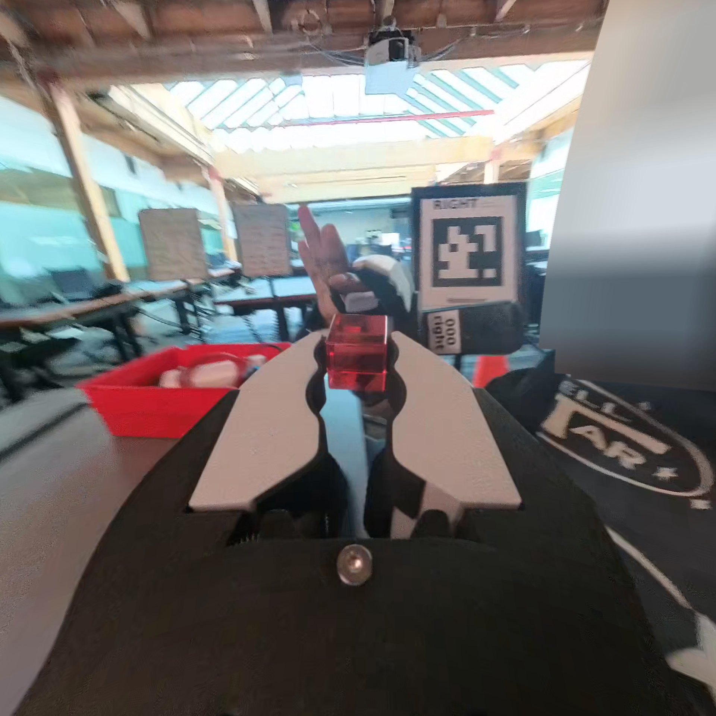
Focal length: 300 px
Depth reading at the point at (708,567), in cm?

16.6

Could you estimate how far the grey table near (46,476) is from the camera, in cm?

43.2

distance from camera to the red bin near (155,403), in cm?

46.7

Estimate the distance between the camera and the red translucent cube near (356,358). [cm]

12.1

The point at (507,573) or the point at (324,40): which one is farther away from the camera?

point at (324,40)

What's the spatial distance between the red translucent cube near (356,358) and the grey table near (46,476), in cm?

57.1

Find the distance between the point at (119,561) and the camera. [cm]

5.4

